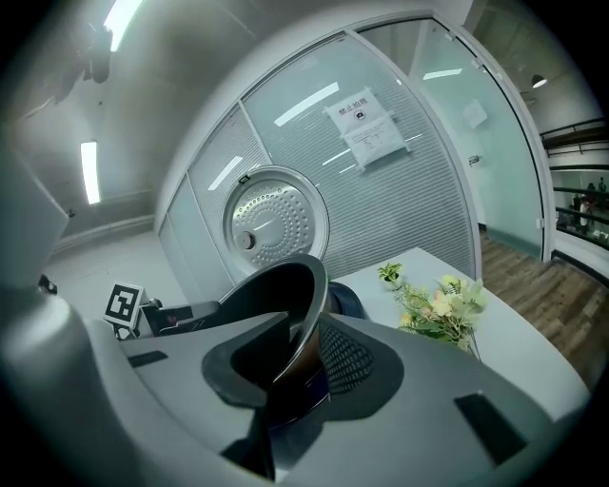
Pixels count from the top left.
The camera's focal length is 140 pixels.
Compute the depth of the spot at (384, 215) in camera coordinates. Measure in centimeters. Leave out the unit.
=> 81.6
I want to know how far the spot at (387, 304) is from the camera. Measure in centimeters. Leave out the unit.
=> 37.5
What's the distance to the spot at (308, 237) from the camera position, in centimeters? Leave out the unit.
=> 29.0
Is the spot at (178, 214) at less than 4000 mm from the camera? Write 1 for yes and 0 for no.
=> 1
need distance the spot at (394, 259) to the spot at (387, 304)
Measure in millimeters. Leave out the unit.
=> 316
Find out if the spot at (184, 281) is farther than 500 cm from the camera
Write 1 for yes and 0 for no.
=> 0
